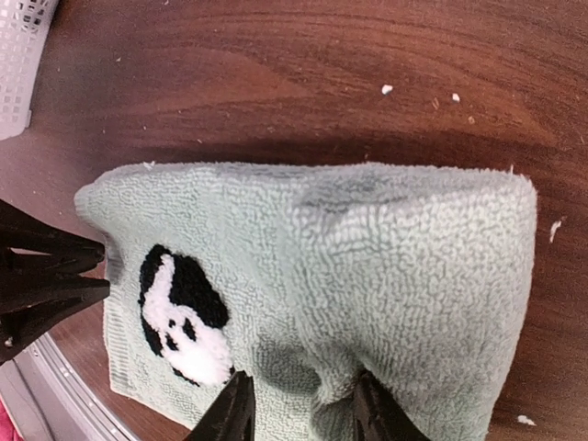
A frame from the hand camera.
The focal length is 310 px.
Where does the cloth at x=390, y=270 sit relative to the end effector, in its frame, along all three axes in cm? Round it. Write numbers in words.
two centimetres to the right; five centimetres up; one centimetre back
